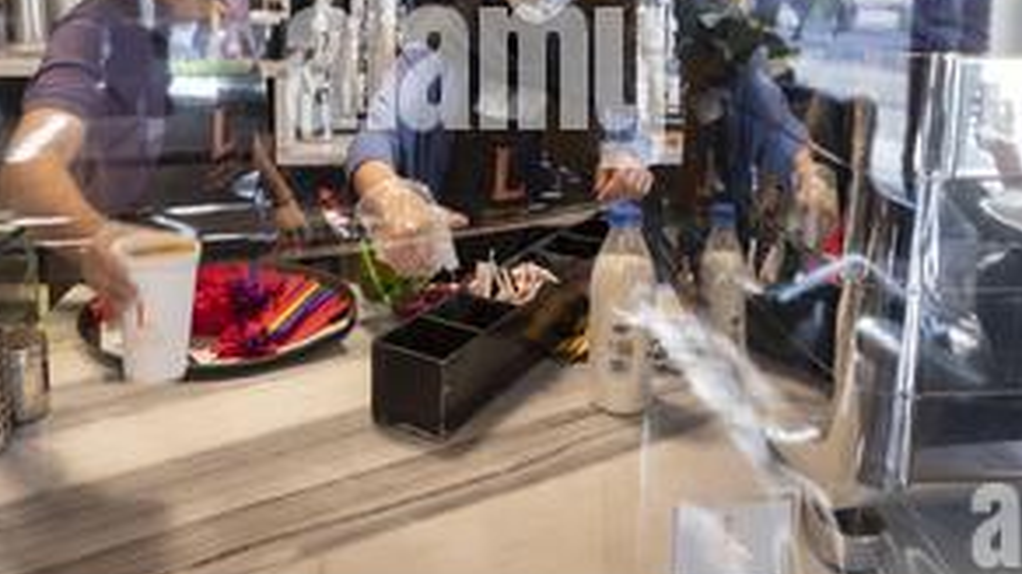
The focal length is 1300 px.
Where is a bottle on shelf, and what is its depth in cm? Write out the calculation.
Position in the image: (621, 316)
Opposite edges: (621, 414), (624, 204)
Apparent size = sqrt((624 - 621)^2 + (414 - 204)^2) = 210 px
Physical size ≈ 20.9 cm
Depth = focal length * physical size / apparent size = 1300 * 20.9 / 210 = 129.4 cm
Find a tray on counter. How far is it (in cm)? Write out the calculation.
Position in the image: (236, 365)
Opposite edges: (92, 351), (358, 313)
Apparent size = sqrt((358 - 92)^2 + (351 - 313)^2) = 269 px
Physical size ≈ 28.8 cm
Depth = focal length * physical size / apparent size = 1300 * 28.8 / 269 = 139.2 cm
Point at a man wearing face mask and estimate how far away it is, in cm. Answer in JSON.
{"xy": [141, 71], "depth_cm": 212.5}
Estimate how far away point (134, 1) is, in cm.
216.3
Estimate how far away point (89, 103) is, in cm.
210.4
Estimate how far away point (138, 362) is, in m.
1.337
